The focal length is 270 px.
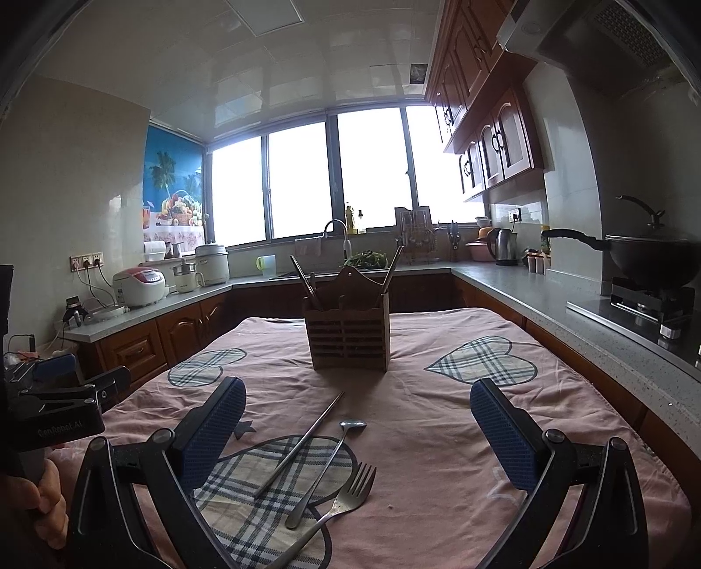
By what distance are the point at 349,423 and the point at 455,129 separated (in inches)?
69.40

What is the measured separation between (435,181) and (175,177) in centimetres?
230.9

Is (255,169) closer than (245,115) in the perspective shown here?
No

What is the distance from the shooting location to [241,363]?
530 millimetres

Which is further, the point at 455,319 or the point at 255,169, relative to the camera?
the point at 255,169

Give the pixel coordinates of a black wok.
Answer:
[648, 258]

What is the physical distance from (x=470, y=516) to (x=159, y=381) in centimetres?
56.3

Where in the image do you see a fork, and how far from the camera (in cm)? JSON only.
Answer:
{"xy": [339, 503], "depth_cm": 19.8}

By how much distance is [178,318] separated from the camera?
1.182 metres

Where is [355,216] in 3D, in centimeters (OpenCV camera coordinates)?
(-0.6, -67.1, 207.6)

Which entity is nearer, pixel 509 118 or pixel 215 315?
pixel 509 118

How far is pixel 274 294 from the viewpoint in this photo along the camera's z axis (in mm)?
1658

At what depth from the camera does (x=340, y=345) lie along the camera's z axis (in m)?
0.480

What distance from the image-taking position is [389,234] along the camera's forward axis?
2.029 metres

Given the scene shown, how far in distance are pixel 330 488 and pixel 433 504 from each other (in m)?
0.101

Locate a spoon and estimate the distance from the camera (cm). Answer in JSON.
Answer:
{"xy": [326, 471], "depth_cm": 24.2}

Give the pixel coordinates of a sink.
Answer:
[294,274]

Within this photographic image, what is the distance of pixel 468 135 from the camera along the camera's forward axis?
4.653ft

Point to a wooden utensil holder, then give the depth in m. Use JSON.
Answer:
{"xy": [348, 337], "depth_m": 0.472}

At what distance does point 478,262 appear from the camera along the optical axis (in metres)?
1.677

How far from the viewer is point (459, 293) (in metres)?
1.321

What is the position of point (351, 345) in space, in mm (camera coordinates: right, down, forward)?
(-9, 79, 473)
